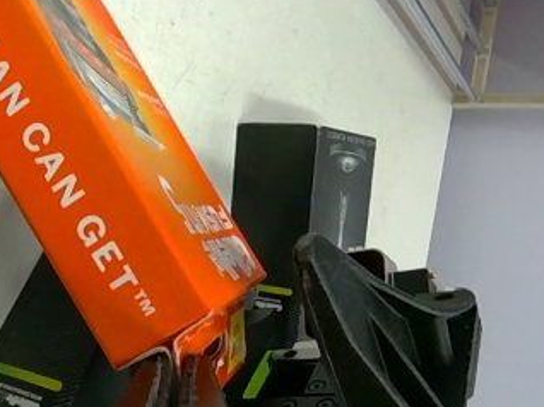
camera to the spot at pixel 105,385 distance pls approx. 9.9 inches
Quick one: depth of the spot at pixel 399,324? approx. 8.6 inches
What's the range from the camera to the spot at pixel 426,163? approx. 30.7 inches
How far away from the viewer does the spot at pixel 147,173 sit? approx. 5.9 inches
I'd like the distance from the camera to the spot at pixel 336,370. approx. 7.1 inches
